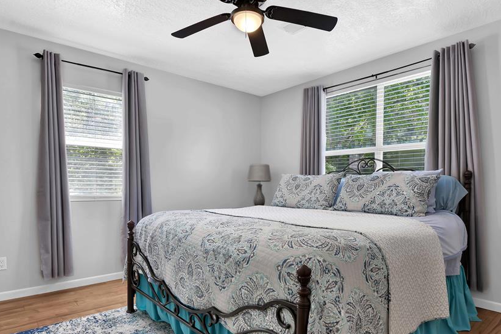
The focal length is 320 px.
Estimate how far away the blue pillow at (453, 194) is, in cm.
277.9
